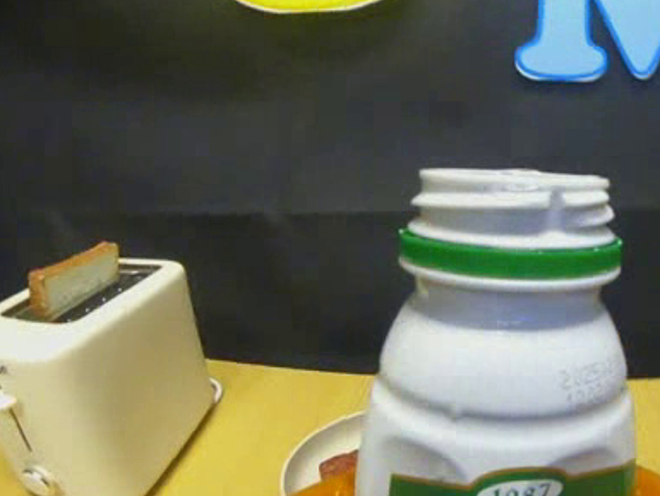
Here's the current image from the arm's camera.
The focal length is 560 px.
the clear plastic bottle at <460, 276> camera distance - Can't see any clear plastic bottle
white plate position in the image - <323, 447>
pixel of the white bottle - <499, 467>
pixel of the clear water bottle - Not found
